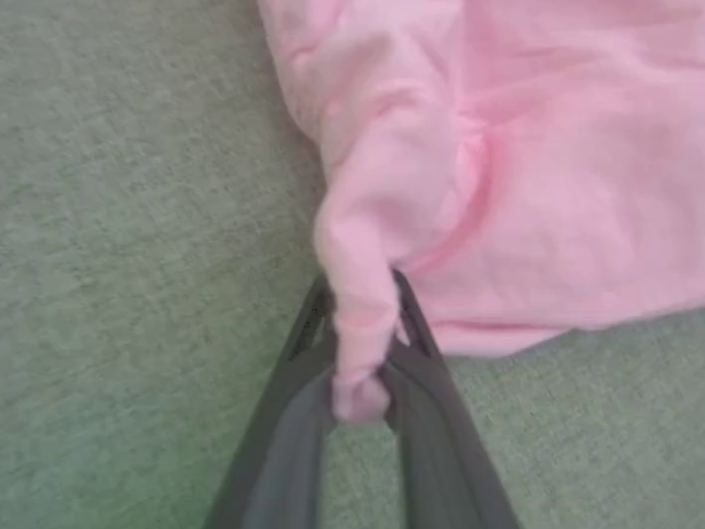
How far away does pixel (x=278, y=155) sit from the point where this was shot?
(a) 4.7 inches
(b) 9.7 inches
a
If I'm looking through this camera, how far away is pixel (x=688, y=243)?
(a) 47.0 inches
(b) 5.1 inches
(c) 10.6 inches
(d) 22.4 inches
b
Can you tell how far pixel (x=78, y=166) is from the camera?
(a) 4.2 inches
(b) 6.6 inches
a
Distance of pixel (x=221, y=242) from the lens?
(a) 4.4 inches
(b) 9.0 inches
a
